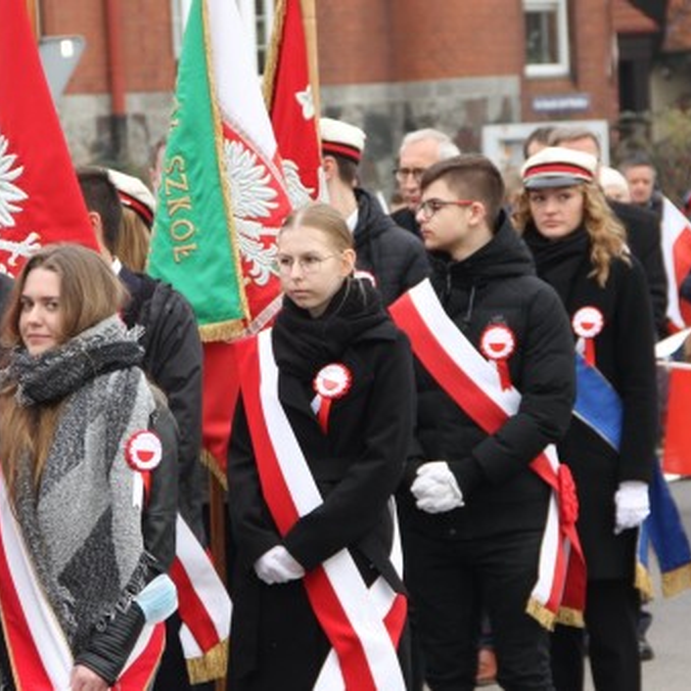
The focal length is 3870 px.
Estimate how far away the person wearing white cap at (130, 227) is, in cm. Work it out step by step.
Endpoints: (130, 174), (139, 271)
True size ≈ 35.3 cm
Apparent size = √((139 − 130)² + (271 − 174)²) = 97 px
Depth = focal length × true size / apparent size = 3870 × 35.3 / 97 = 1408.4 cm
